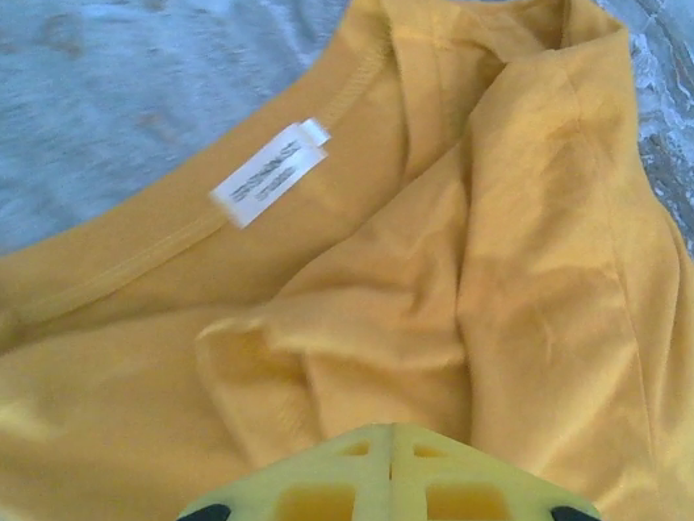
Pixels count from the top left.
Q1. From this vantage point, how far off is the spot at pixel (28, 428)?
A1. 153 mm

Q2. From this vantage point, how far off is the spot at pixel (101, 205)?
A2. 177 mm

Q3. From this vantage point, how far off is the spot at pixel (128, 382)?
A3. 165 mm

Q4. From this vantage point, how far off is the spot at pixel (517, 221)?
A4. 180 mm

